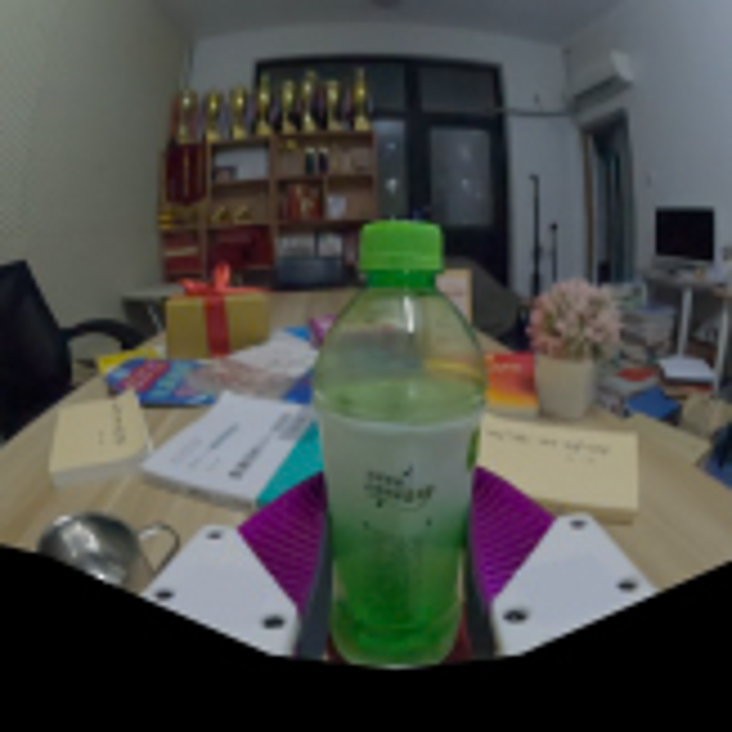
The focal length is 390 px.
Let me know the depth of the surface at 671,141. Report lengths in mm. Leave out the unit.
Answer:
1750
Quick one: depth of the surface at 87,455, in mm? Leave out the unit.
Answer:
385
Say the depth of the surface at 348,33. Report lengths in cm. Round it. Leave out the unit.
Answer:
270
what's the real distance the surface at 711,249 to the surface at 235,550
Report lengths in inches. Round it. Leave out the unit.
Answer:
102
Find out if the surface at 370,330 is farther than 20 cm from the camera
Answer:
No
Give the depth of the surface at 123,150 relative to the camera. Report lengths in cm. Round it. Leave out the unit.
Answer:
200
